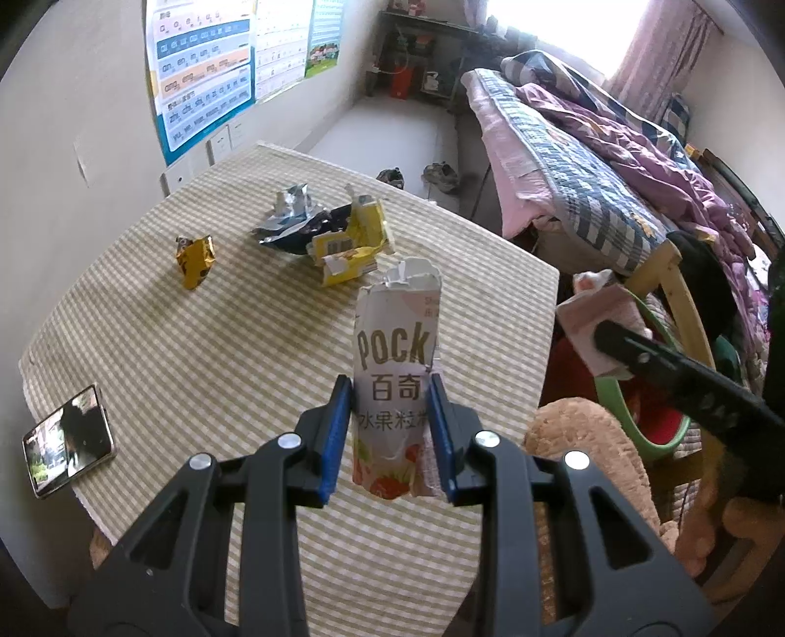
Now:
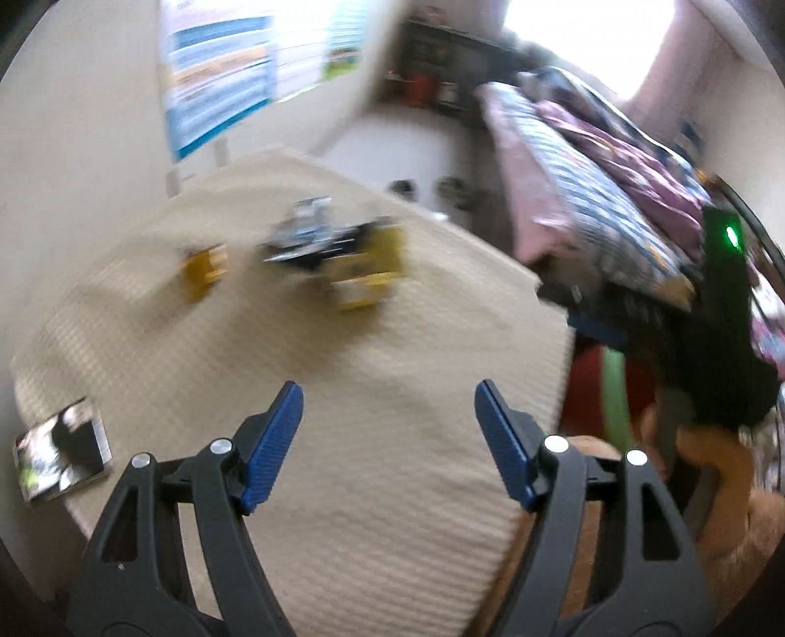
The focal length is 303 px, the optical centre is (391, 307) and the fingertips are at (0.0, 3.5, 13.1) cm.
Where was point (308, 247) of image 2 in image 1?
[293, 228]
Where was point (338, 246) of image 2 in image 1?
[322, 225]
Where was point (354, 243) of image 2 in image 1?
[337, 223]
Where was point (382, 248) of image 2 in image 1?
[363, 225]
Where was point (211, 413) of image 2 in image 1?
[205, 393]
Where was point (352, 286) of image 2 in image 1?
[336, 261]
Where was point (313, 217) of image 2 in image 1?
[300, 203]
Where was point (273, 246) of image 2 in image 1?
[262, 230]
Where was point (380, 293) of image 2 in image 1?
[364, 266]
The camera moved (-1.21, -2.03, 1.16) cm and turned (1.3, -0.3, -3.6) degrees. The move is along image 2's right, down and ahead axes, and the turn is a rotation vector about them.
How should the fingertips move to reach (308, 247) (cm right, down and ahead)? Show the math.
In image 1: (293, 228)
Lens distortion: too large to triangulate
Depth ≈ 25.5 cm
Right of the camera ≈ -7.3 cm
Down from the camera ≈ -5.3 cm
From the fingertips = (right, down, depth) - fingertips = (-7.3, -5.3, 25.5) - (0.0, 3.5, 13.1) = (-7.3, -8.8, 12.4) cm
Would the fingertips close on that exact spot? no
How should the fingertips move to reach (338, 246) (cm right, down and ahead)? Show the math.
In image 1: (322, 225)
Lens distortion: too large to triangulate
Depth ≈ 26.2 cm
Right of the camera ≈ -4.7 cm
Down from the camera ≈ -5.5 cm
From the fingertips = (right, down, depth) - fingertips = (-4.7, -5.5, 26.2) - (0.0, 3.5, 13.1) = (-4.7, -9.0, 13.1) cm
Would the fingertips close on that exact spot? no
